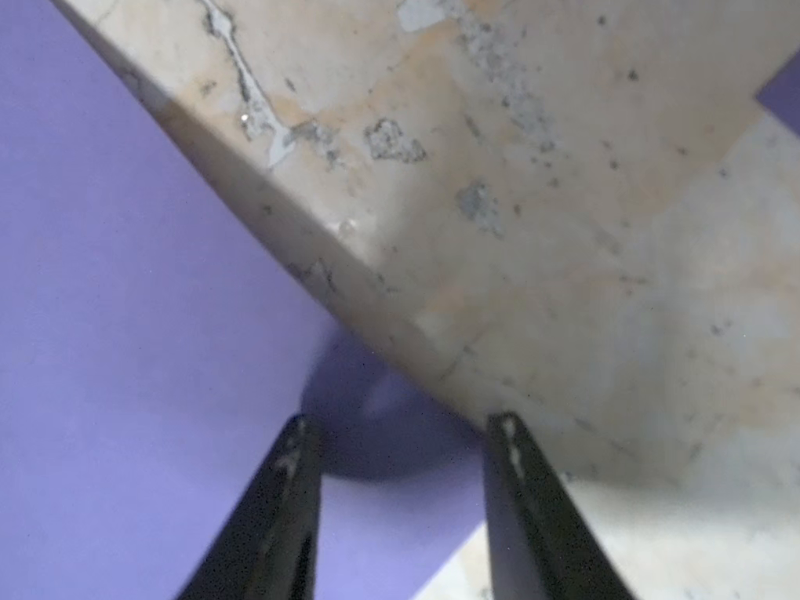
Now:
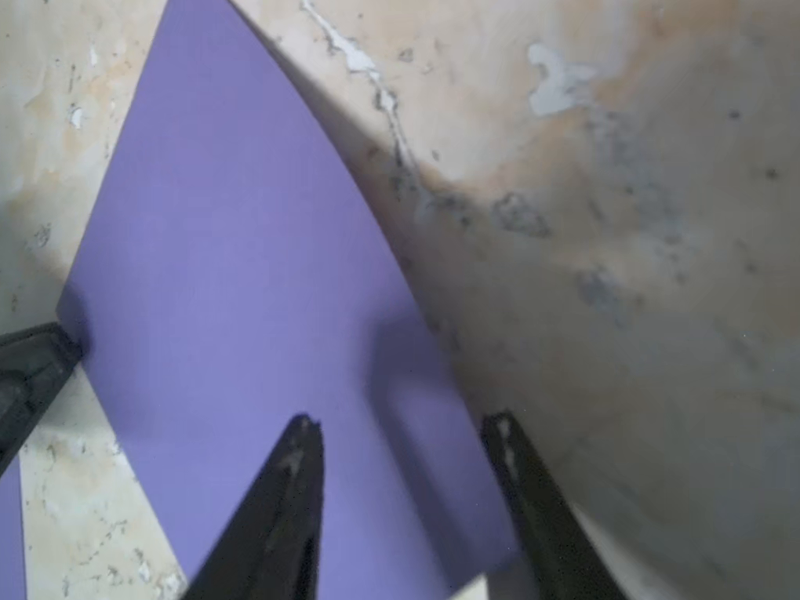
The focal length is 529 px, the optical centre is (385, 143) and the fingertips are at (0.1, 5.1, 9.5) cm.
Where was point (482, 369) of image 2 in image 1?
[361, 305]
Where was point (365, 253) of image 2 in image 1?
[197, 218]
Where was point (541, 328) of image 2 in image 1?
[422, 252]
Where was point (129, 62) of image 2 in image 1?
out of view
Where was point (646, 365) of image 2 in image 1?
[524, 268]
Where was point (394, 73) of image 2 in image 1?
out of view
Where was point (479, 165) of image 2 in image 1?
[344, 91]
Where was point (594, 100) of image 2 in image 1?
[467, 11]
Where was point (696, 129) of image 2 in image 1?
[567, 36]
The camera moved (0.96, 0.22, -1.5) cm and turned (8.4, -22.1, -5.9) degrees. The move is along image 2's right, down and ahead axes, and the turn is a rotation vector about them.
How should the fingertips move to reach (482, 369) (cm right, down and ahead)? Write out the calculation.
In image 1: (361, 305)
Lens distortion: small
Without the rotation = (361, 305) rotated by (-8.4, 22.1, 5.9) degrees = (554, 415)
Parallax in x = 554 - 482 = 72 px
Pixels from centre = 554 - 385 = 169 px
Depth = (focal length * move right - pixels from centre * move ahead) / parallax = (529 * 0.96 - 169 * (-1.5)) / 72 = (507.84 - (-253.5)) / 72 = 761.34 / 72 = 10.6 cm
Right of the camera ~ 1.9 cm
Down from the camera ~ 4.2 cm
From the fingertips = (right, down, depth) - fingertips = (1.9, 4.2, 10.6) - (0.1, 5.1, 9.5) = (1.8, -0.9, 1.1) cm
Would closing now pinch that exact spot? maybe
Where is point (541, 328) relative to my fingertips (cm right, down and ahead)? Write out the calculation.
In image 1: (422, 252)
Lens distortion: small
Without the rotation = (422, 252) rotated by (-8.4, 22.1, 5.9) degrees = (633, 369)
Parallax in x = 633 - 541 = 92 px
Pixels from centre = 633 - 385 = 248 px
Depth = (focal length * move right - pixels from centre * move ahead) / parallax = (529 * 0.96 - 248 * (-1.5)) / 92 = (507.84 - (-372)) / 92 = 879.84 / 92 = 9.6 cm
Right of the camera ~ 2.8 cm
Down from the camera ~ 3.1 cm
From the fingertips = (right, down, depth) - fingertips = (2.8, 3.1, 9.6) - (0.1, 5.1, 9.5) = (2.7, -2.0, 0.1) cm
Would closing now pinch that exact spot? maybe
